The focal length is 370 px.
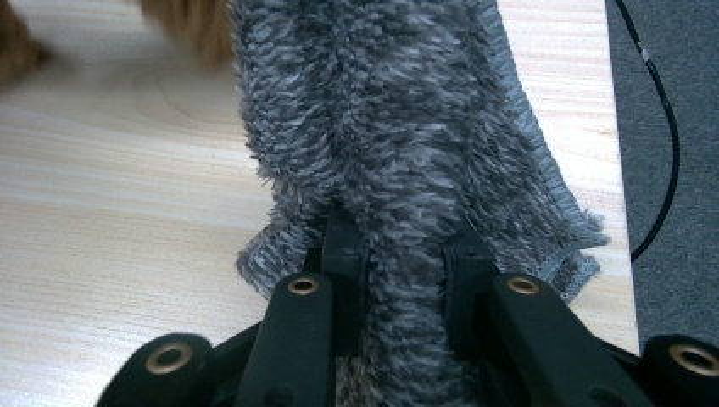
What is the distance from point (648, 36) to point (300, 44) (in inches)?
48.60

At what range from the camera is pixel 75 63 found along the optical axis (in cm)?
19.3

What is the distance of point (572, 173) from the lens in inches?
5.96

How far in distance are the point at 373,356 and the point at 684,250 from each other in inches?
38.76

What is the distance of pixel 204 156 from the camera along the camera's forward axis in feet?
0.550

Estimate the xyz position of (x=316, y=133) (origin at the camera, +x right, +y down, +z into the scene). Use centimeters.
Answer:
(-1.0, -1.7, 9.0)

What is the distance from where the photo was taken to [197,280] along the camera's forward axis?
149mm

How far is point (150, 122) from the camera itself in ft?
0.579

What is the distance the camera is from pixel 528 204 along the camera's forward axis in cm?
9.5

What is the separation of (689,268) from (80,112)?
103.1 cm

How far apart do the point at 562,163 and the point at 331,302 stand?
0.130 m

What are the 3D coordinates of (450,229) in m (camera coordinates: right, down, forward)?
(0.020, 0.006, 0.081)

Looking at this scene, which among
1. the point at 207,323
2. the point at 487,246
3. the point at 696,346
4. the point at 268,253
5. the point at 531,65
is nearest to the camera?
the point at 696,346

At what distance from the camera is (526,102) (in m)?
0.091

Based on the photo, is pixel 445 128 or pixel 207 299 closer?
pixel 445 128

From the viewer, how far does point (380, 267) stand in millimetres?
81
